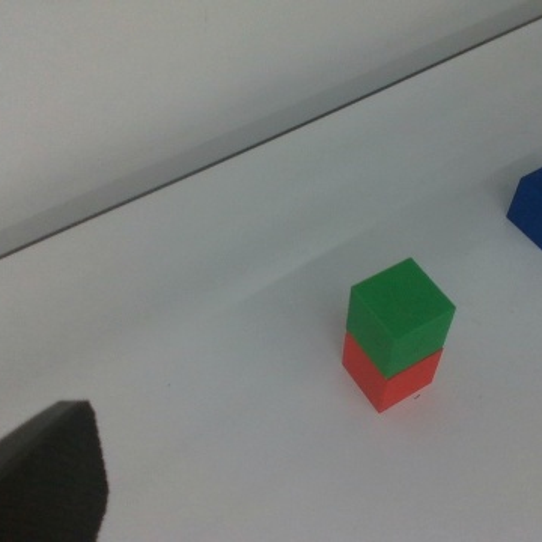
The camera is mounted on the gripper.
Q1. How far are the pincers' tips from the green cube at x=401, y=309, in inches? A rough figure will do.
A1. approximately 12 inches

